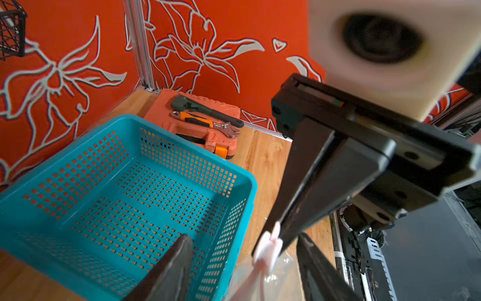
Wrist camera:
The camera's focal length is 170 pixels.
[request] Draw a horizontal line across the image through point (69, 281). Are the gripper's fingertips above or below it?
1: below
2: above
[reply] 2
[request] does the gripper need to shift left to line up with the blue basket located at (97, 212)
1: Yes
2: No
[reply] 1
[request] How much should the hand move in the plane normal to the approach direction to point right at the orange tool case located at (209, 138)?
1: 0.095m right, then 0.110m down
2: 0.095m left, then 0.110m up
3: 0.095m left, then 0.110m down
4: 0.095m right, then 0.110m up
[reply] 3
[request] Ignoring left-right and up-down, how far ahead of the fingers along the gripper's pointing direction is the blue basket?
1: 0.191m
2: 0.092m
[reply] 1
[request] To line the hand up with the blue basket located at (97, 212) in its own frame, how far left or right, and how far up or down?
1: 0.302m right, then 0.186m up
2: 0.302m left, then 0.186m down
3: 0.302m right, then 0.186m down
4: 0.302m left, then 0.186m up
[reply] 2
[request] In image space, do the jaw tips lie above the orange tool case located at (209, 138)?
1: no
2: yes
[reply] 1
